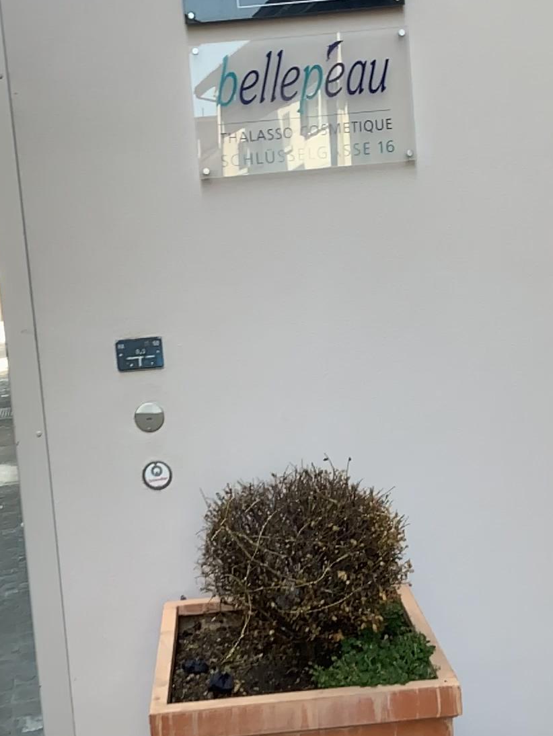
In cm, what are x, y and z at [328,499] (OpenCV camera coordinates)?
(10, 25, 208)

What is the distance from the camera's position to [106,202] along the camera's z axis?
249 centimetres

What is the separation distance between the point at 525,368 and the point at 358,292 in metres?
0.44

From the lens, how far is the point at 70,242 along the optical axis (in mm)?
2497

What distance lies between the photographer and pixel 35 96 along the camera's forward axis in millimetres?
2463

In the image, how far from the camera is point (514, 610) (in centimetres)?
262

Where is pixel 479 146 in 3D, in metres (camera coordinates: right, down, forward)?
(0.47, -0.52, 2.52)

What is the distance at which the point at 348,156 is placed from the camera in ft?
8.23

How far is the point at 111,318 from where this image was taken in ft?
8.25

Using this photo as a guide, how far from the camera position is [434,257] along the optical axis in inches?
100

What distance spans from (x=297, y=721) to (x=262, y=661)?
0.62 ft

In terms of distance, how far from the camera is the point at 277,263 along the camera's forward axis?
8.27 feet

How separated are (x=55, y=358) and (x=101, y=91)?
0.63m

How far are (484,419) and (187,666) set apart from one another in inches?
35.9

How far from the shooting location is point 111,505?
2545 millimetres

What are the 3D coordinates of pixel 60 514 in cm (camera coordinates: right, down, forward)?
(-51, 35, 253)
